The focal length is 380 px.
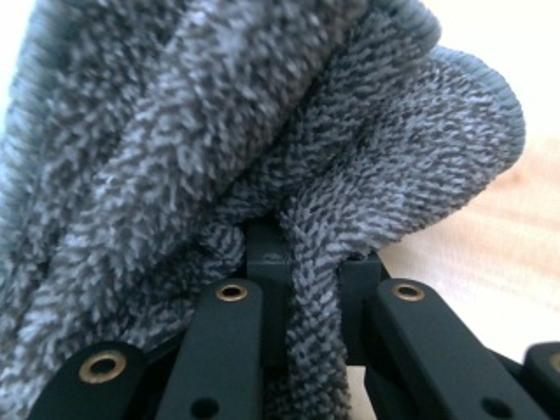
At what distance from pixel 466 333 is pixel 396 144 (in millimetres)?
42

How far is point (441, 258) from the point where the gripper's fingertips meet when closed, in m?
0.058

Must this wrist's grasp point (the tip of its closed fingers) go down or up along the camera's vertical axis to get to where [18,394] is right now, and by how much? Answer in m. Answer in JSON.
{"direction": "down", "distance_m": 0.029}

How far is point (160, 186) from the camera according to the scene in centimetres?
6.9

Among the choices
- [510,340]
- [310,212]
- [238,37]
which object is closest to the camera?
[238,37]

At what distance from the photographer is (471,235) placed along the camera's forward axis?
0.452ft

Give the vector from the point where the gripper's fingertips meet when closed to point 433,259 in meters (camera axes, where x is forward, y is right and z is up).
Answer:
(0.023, 0.049, -0.011)

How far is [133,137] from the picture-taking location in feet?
0.225

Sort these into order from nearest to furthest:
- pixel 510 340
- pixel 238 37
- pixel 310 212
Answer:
pixel 238 37
pixel 310 212
pixel 510 340

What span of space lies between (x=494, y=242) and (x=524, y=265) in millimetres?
12

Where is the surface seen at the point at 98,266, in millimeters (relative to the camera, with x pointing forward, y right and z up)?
(71, -35, -11)

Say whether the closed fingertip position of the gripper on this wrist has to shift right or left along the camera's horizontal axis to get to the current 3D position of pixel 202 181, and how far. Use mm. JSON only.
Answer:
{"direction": "left", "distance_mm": 19}

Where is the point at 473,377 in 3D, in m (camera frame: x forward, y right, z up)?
(0.053, 0.026, -0.023)

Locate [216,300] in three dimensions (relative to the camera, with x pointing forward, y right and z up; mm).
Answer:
(69, -12, -16)

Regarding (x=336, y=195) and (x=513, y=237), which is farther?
(x=513, y=237)

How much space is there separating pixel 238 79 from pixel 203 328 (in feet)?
0.139

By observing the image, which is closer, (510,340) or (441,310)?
(441,310)

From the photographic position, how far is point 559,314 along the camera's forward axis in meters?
0.126

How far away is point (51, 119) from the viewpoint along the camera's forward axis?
0.069m

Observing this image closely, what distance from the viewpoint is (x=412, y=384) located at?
0.057m

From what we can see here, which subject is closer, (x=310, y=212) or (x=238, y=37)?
(x=238, y=37)

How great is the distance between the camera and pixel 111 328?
7.7 cm

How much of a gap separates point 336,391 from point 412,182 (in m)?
0.046

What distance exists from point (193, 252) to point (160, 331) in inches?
0.72

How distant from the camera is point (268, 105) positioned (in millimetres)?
69

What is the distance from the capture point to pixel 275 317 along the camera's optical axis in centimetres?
7.8

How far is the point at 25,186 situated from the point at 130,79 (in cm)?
2.9
